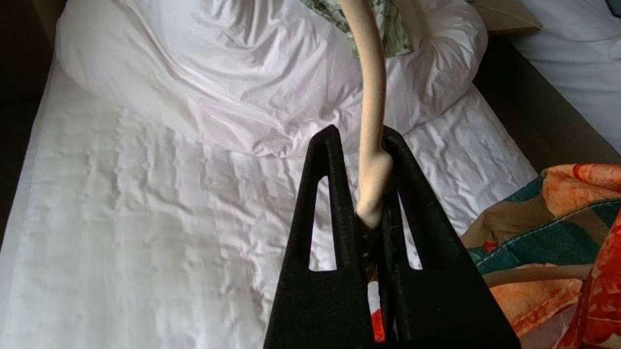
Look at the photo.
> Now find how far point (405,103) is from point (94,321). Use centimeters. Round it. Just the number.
78
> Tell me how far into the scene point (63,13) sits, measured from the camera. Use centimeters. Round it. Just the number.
111
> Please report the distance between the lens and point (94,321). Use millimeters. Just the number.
766
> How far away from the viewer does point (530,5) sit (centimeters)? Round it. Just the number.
176
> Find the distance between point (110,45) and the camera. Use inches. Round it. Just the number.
41
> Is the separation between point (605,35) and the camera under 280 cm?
yes
